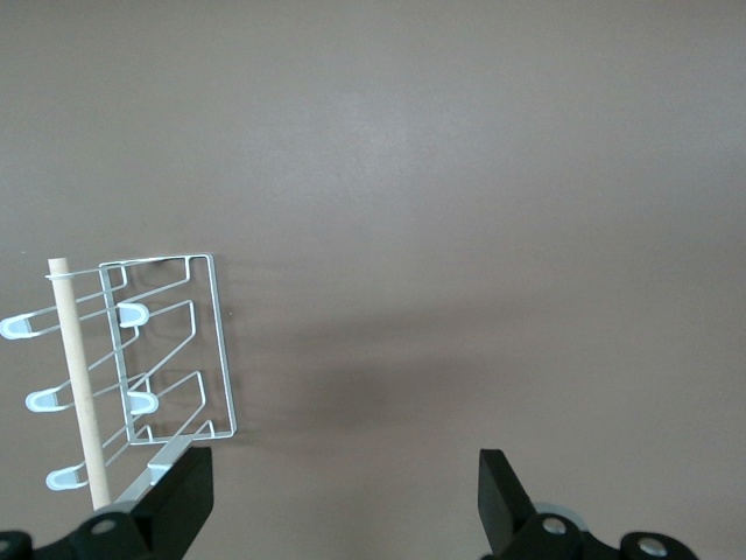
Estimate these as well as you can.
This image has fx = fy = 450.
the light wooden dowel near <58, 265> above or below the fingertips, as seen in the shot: Above.
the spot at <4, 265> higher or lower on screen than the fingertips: Higher.
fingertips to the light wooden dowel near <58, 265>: Left by 24.9 cm, up by 6.0 cm, forward by 20.6 cm.
